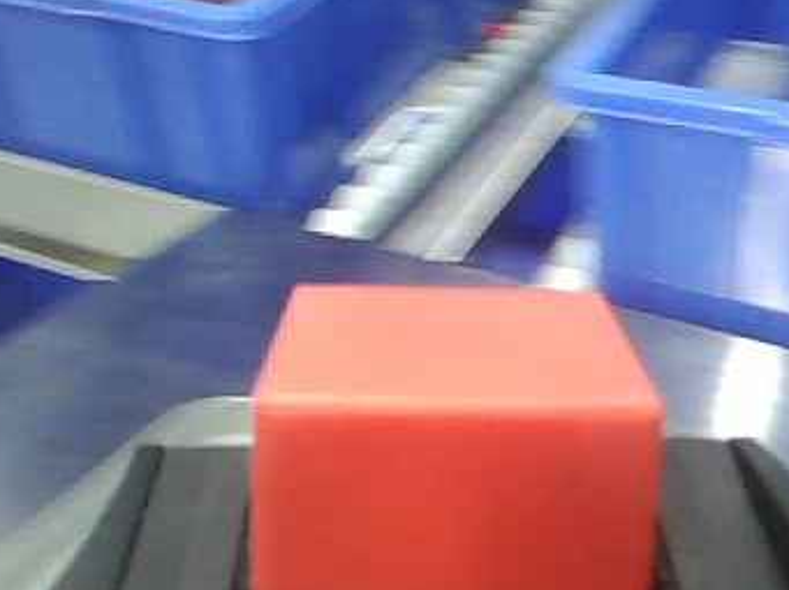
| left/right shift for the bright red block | 0.1 centimetres to the right |
